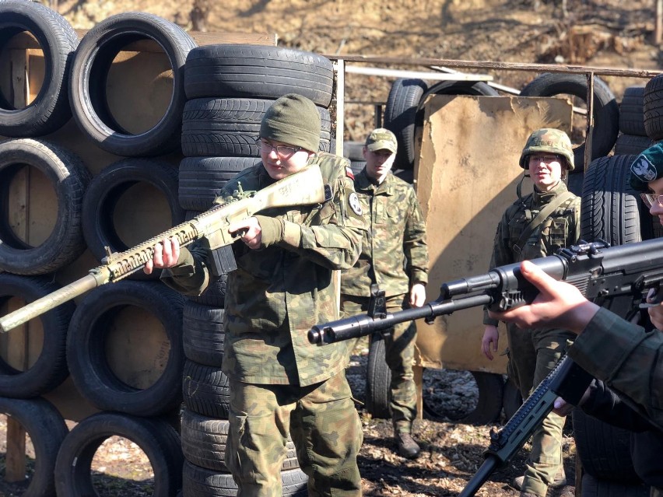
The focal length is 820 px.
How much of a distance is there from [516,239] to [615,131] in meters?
2.49

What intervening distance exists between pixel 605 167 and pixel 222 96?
2.17 meters

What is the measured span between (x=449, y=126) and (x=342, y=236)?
10.7ft

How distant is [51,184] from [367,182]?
227cm

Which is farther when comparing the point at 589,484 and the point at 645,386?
the point at 589,484

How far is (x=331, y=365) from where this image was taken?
12.5 ft

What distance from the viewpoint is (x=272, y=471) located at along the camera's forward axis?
3707 mm

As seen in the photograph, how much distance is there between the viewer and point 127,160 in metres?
4.98

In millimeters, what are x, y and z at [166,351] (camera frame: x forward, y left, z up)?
(5191, 1045, -652)

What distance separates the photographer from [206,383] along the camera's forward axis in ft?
14.8

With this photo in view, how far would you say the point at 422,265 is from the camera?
241 inches

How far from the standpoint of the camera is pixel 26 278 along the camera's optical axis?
525 centimetres

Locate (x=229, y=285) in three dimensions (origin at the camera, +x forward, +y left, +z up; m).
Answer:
(3.87, 0.48, -0.17)

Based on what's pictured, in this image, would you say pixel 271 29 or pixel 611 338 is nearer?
pixel 611 338

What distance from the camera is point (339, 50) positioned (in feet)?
57.8

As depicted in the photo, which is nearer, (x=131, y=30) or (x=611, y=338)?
(x=611, y=338)

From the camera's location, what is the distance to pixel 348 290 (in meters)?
6.07

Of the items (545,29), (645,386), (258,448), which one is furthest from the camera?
(545,29)

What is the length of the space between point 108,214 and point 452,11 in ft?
49.1

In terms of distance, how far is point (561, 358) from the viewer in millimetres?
3988

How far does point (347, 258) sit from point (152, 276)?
65.7 inches

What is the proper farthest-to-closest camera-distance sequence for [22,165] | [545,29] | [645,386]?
[545,29]
[22,165]
[645,386]

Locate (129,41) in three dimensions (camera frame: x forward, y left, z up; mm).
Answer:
(5168, 1276, 1308)
